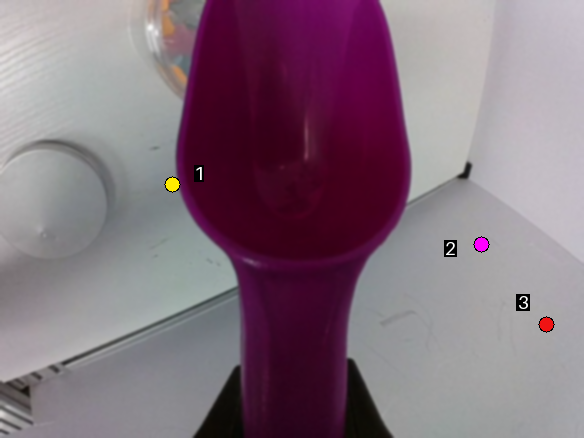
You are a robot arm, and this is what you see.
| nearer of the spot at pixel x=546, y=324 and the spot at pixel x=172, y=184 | The spot at pixel x=172, y=184. |
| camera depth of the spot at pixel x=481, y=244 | 38 cm. |
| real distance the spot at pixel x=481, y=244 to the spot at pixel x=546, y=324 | 15 cm. |
